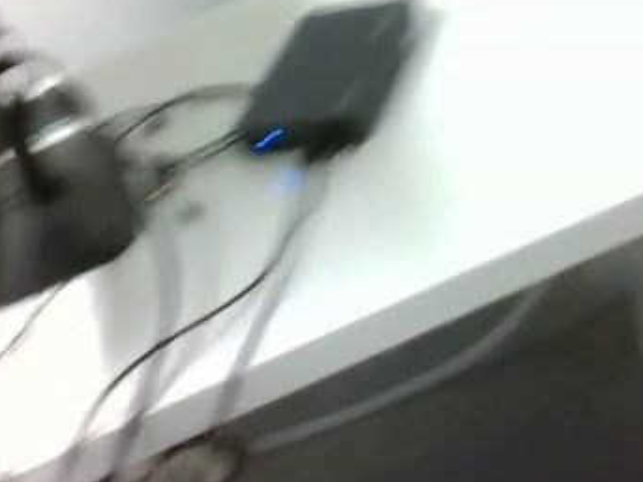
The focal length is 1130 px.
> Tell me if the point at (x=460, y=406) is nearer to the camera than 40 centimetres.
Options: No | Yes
No
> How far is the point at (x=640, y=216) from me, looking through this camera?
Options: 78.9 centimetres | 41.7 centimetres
78.9 centimetres
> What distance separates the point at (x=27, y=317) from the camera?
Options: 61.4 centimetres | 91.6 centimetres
91.6 centimetres
